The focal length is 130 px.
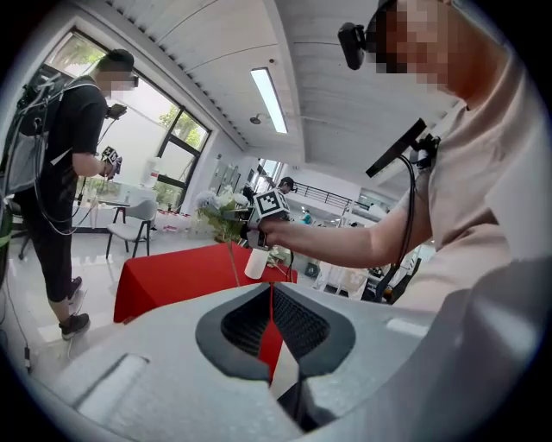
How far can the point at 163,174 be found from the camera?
2.211m

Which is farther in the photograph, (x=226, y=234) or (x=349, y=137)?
(x=349, y=137)

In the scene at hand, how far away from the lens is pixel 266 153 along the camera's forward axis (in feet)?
11.922

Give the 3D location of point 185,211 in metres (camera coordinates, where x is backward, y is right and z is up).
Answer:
(-2.743, -2.049, 0.164)

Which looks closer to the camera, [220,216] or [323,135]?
[220,216]

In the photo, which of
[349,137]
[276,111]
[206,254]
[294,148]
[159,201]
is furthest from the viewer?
[294,148]

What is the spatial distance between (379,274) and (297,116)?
3.554 m

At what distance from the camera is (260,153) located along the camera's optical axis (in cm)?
370.4

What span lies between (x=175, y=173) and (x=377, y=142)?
4104 mm

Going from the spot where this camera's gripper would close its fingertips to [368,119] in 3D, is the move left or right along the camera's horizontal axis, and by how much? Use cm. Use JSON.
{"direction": "right", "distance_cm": 141.1}

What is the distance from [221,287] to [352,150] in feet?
10.121

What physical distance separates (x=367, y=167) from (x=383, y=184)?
2.511 feet

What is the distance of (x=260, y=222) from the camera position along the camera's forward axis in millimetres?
328

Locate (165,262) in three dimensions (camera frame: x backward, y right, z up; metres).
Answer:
(-0.449, -0.460, -0.184)

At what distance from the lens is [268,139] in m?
3.071

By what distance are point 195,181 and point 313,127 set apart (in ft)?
9.102

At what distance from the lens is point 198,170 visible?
2.726 meters

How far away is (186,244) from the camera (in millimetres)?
2351

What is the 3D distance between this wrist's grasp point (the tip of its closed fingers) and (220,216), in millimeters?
310

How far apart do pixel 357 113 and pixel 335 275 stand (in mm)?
2443

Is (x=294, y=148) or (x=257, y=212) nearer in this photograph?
(x=257, y=212)

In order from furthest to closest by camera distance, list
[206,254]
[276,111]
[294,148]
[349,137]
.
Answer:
1. [294,148]
2. [349,137]
3. [276,111]
4. [206,254]

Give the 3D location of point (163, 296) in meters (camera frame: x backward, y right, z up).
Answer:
(-0.294, -0.335, -0.238)

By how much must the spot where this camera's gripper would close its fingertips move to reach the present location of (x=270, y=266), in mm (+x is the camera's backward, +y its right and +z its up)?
(-753, -25, -272)

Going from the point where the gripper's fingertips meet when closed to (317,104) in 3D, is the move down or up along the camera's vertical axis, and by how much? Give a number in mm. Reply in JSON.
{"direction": "up", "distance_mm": 1787}

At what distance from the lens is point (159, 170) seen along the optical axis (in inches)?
63.94

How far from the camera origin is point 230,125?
2.806 m
